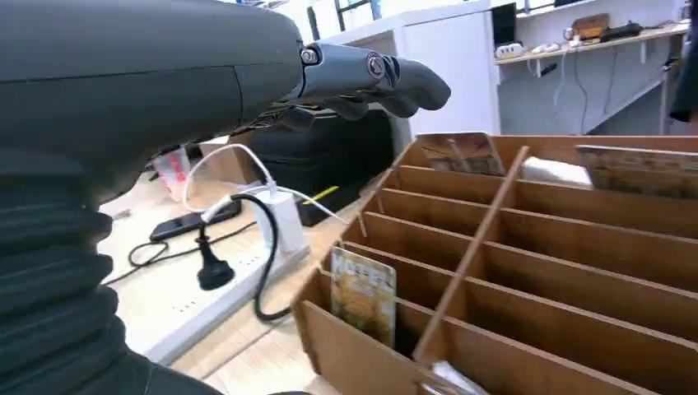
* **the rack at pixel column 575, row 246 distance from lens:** 17.4 centimetres.
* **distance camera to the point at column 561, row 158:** 20.7 centimetres.
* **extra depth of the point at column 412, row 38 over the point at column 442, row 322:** 20.9 centimetres.
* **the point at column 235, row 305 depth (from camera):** 34.6 centimetres.
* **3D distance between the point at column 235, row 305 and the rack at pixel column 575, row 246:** 29.6 centimetres.
